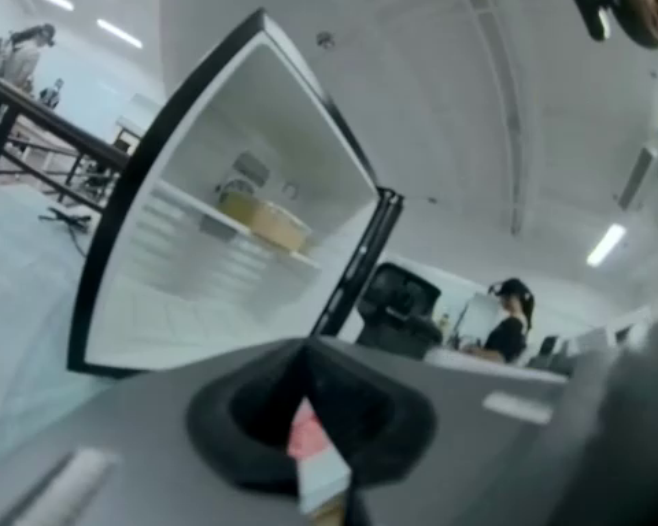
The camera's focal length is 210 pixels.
As far as I can tell, the container at (265, 217) is 27.1 centimeters from the camera.
Relative to the camera, the surface at (359, 265) sits at a depth of 42.8 centimeters.
Comparing the surface at (188, 234) with the surface at (191, 88), the nearer to the camera is the surface at (191, 88).
Of the surface at (137, 314) and the surface at (346, 295), the one nearer the lens is the surface at (137, 314).
Along the camera's viewing axis, the surface at (273, 278) is 50.3 centimeters out.
In camera coordinates, the surface at (350, 323) has a depth of 45.2 centimeters.
The real-world distance between the surface at (188, 234) and the container at (265, 217) is approximately 20.3 centimeters.
The surface at (350, 323) lies at a distance from the surface at (359, 265) of about 13.2 centimeters.
